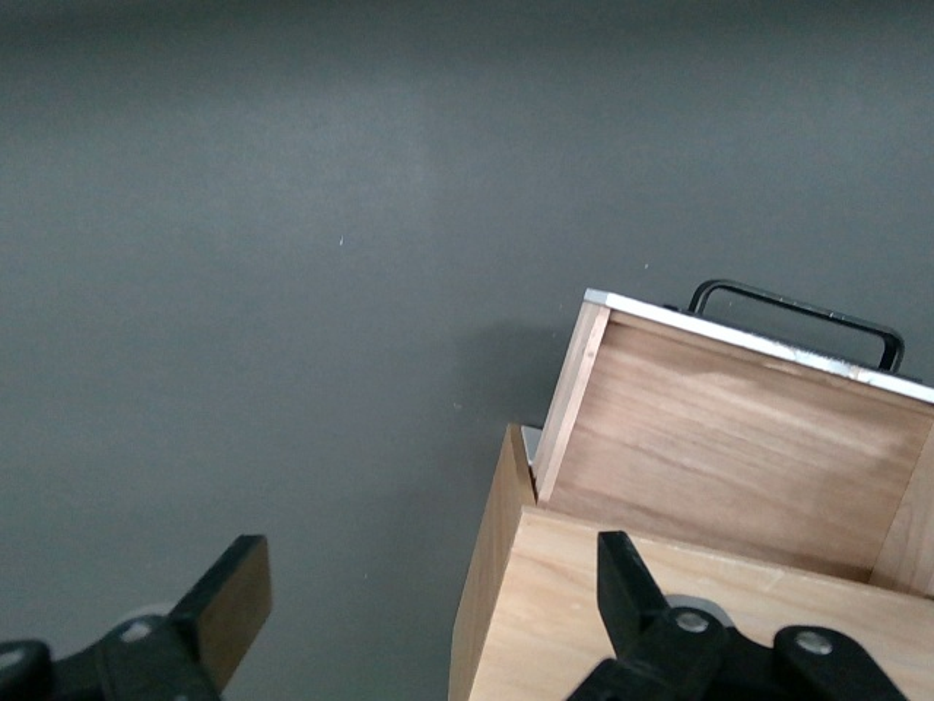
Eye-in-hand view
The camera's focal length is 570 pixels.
How far do the fingertips need to slide left or right to match up with the handle?
A: 33.4 centimeters left
B: 33.4 centimeters right
Answer: B
How far is the handle beyond where the jaws currently end, along the gripper axis?
A: 12.8 centimeters
B: 27.2 centimeters
Answer: B
